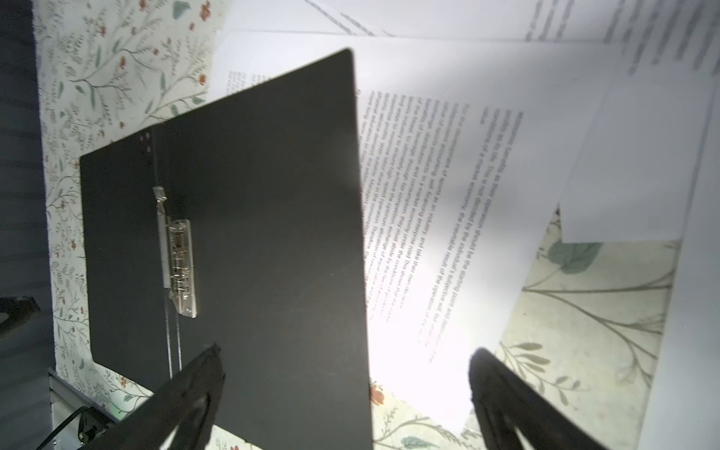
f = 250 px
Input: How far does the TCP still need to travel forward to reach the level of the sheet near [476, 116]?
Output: 9.0 centimetres
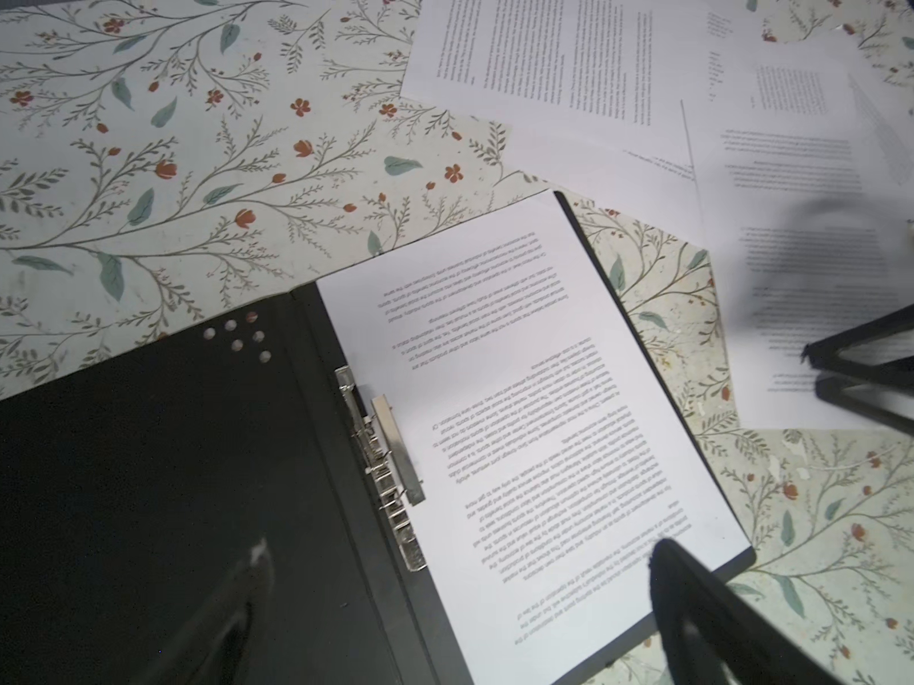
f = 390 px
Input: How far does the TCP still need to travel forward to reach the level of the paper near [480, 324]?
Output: 21.1 centimetres
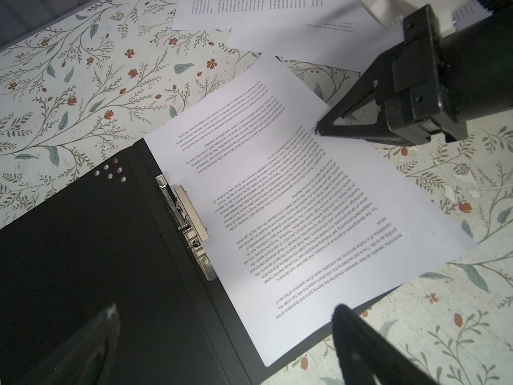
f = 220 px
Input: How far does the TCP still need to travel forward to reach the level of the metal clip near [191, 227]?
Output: 15.8 centimetres
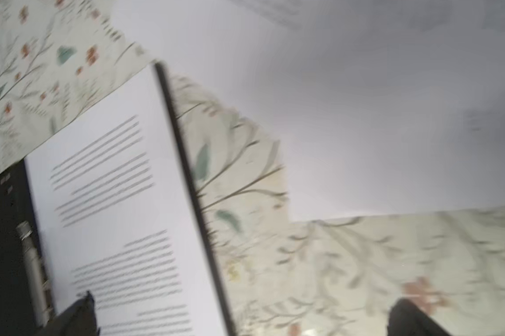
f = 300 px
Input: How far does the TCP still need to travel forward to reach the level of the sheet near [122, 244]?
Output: 14.0 centimetres
